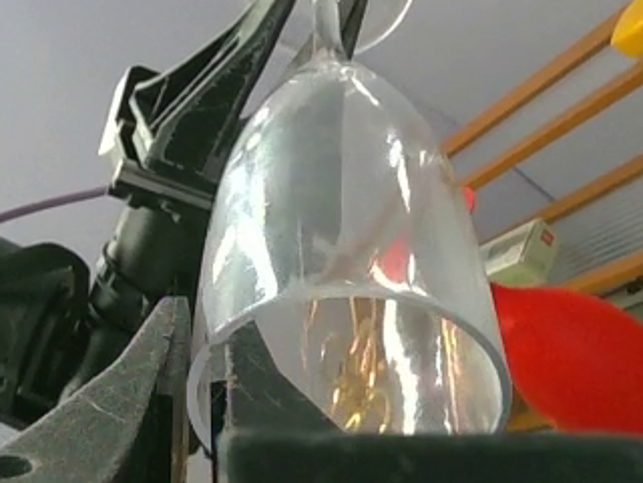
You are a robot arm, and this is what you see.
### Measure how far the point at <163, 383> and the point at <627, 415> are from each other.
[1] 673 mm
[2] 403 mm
2

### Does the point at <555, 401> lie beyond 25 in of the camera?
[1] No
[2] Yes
1

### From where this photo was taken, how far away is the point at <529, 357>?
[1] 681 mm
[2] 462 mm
2

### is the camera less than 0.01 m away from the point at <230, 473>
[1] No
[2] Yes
1

